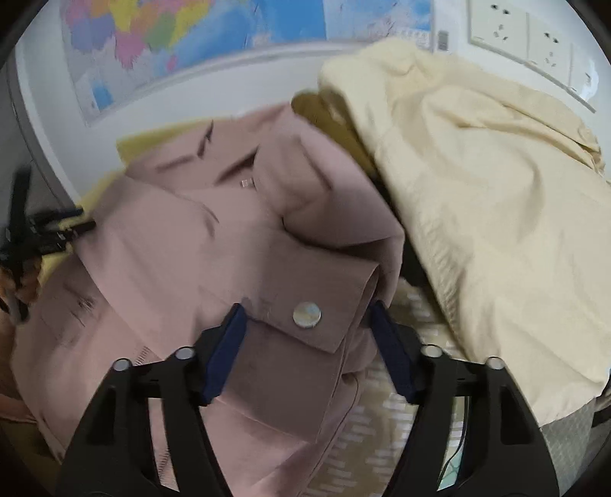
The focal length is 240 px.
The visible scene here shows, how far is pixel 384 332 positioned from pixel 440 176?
119 mm

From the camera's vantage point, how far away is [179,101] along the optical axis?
365 millimetres

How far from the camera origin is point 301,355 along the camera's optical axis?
0.369 feet

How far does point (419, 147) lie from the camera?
6.03 inches

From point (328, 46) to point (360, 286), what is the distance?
1.045ft

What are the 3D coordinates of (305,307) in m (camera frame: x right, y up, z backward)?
(-0.002, -0.029, -0.117)

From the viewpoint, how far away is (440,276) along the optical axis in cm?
14.5

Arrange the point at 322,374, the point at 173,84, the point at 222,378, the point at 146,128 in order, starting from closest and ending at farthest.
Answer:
1. the point at 222,378
2. the point at 322,374
3. the point at 173,84
4. the point at 146,128

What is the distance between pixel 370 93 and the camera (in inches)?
6.80

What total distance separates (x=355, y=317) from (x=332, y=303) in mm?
13

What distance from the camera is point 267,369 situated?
109 mm

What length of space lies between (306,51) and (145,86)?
395mm

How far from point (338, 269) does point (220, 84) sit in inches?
15.62

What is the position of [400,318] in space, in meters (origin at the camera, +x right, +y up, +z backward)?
(0.071, -0.054, -0.169)

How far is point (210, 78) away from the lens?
31.6 centimetres

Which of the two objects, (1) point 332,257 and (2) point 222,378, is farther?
(1) point 332,257

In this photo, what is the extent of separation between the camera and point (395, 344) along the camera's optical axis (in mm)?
83

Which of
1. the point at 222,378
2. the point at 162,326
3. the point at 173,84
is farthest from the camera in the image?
the point at 173,84

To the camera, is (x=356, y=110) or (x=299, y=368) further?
(x=356, y=110)

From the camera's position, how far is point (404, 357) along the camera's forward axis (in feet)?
0.240

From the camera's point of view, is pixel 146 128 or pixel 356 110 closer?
pixel 356 110

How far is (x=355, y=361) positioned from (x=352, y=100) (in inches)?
7.77

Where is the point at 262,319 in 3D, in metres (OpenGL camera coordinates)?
(-0.025, -0.037, -0.120)
